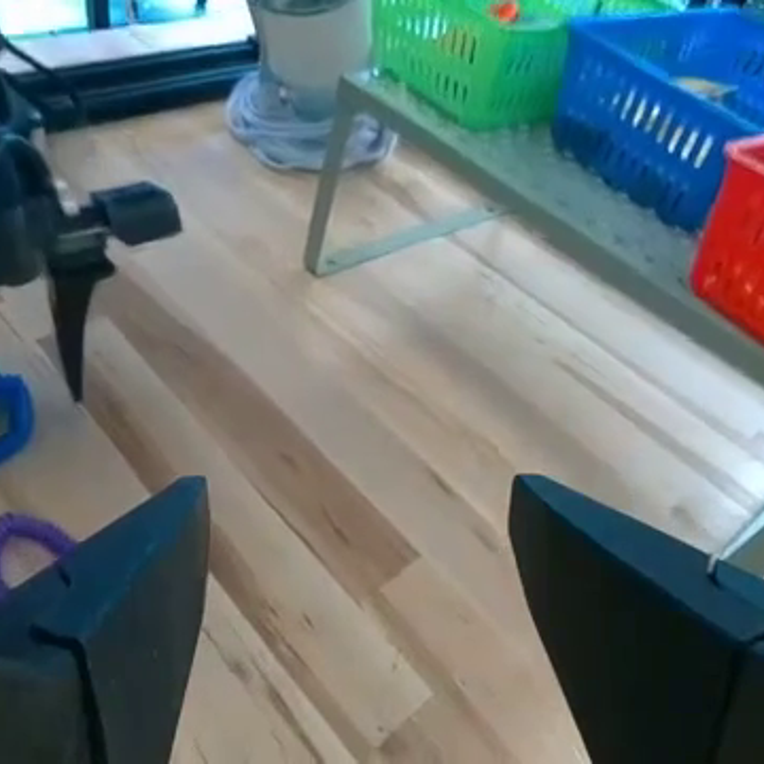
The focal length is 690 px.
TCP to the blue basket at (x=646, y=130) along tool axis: 0.235 m
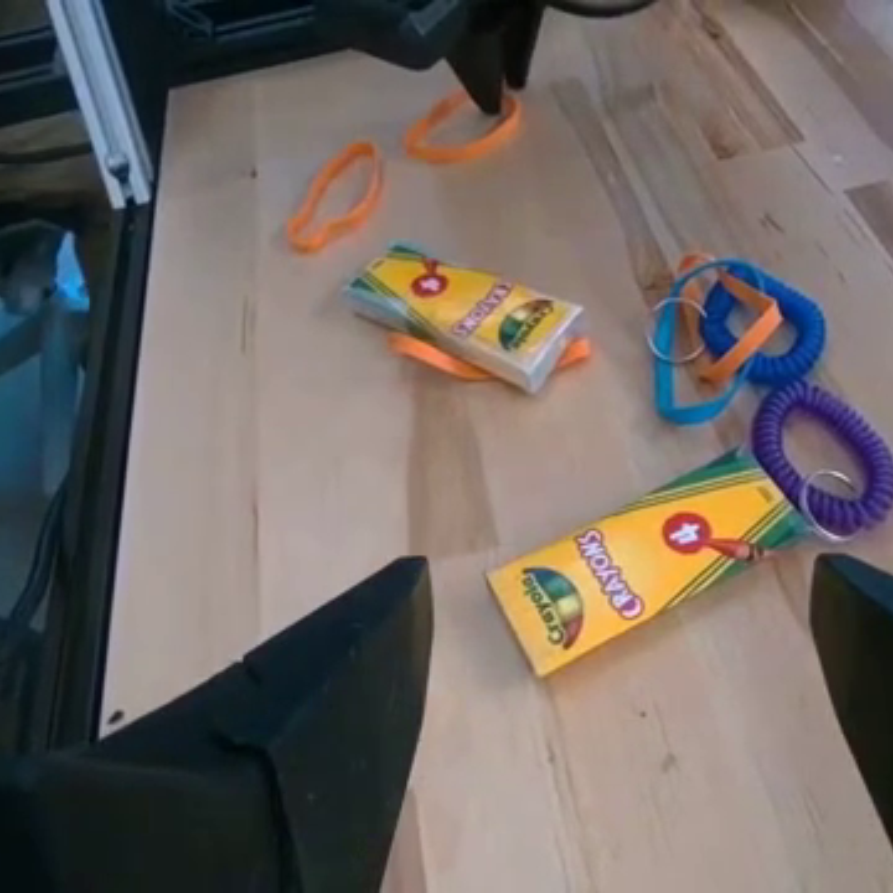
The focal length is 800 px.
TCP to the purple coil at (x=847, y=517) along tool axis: 0.137 m
